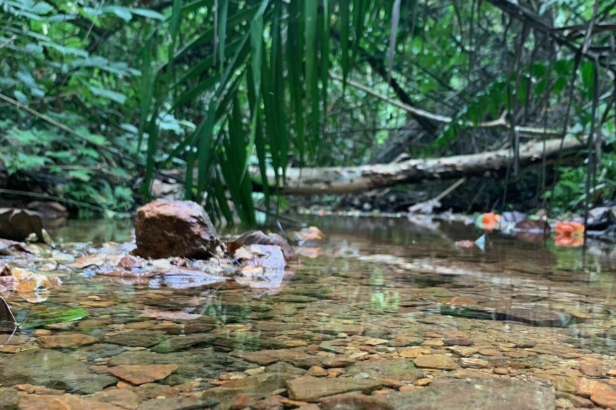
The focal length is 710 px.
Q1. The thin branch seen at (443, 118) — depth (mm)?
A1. Roughly 3521 mm.

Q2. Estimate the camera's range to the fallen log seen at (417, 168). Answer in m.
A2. It's 3.794 m away.

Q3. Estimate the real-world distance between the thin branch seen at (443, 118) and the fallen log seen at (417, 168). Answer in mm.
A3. Somewhere around 361 mm.

